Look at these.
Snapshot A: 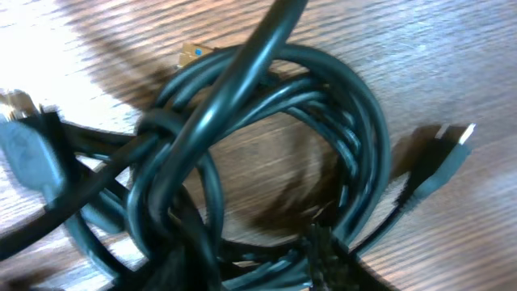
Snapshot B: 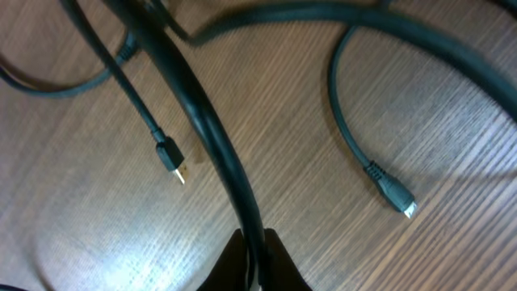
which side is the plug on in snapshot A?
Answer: Right.
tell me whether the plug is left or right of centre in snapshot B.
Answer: Right.
